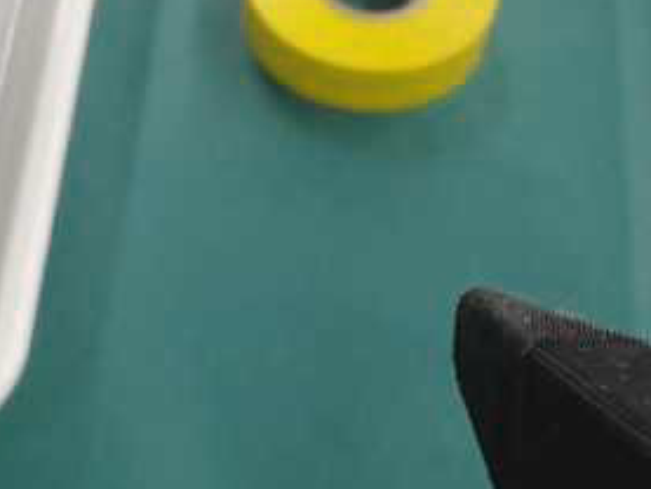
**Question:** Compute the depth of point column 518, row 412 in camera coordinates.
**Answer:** Somewhere near 143 mm.

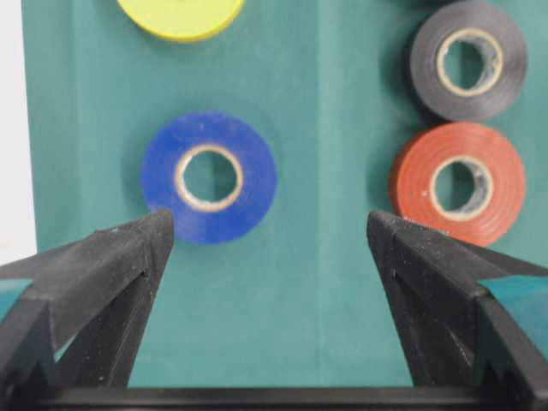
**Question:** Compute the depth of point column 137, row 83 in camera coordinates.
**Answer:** Somewhere near 313 mm.

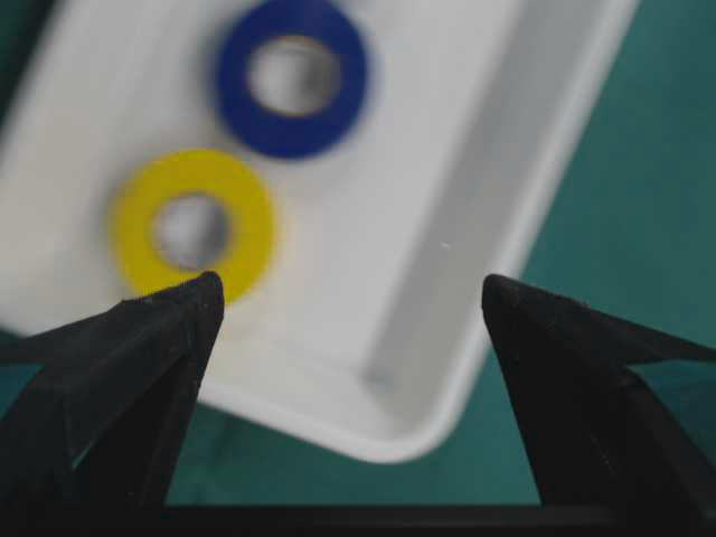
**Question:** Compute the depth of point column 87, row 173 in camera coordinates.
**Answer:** Somewhere near 336 mm.

